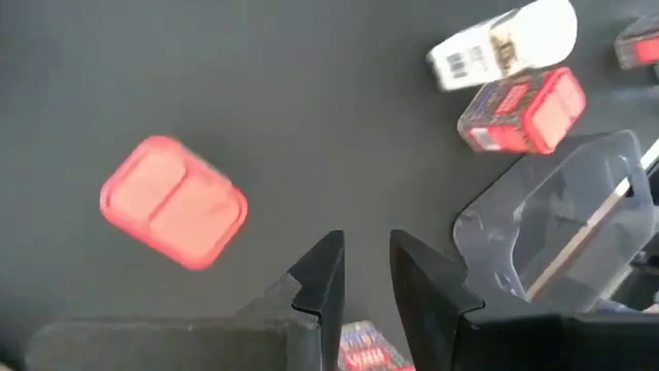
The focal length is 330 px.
**What's the spatial distance between pixel (22, 61) and pixel (20, 64), in mm?**
Around 2mm.

**I'd like the distance from the camera to pixel (556, 235). Measure in mm.**
Around 430mm.

**pixel (342, 349) further from lens than pixel (20, 64)
Answer yes or no.**
Yes.

**Estimate the camera's range to pixel (89, 68). Measure in mm.**
Around 219mm.

